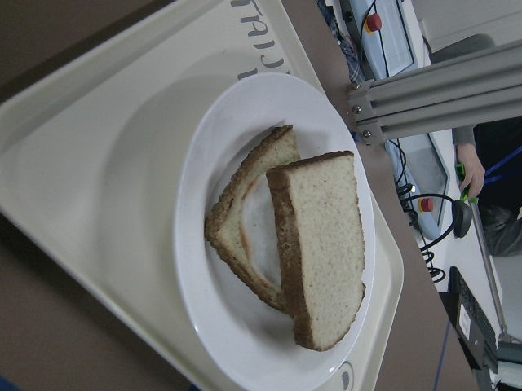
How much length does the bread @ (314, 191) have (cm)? 13.5 centimetres
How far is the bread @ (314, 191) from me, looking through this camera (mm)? 262 millimetres
